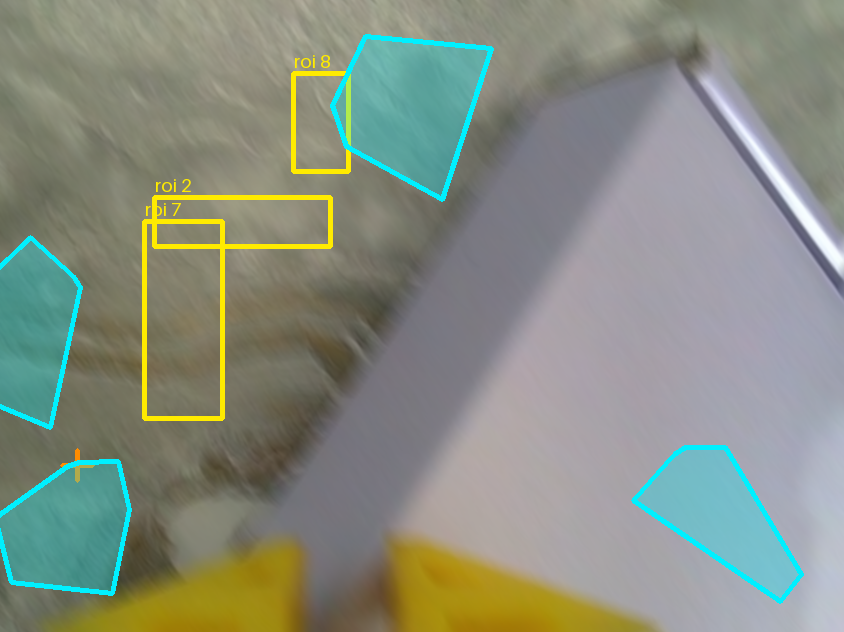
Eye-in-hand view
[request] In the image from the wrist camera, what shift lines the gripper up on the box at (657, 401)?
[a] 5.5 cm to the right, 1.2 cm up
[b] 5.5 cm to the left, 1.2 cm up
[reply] a
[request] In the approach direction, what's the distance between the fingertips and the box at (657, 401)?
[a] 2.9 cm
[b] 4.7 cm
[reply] a
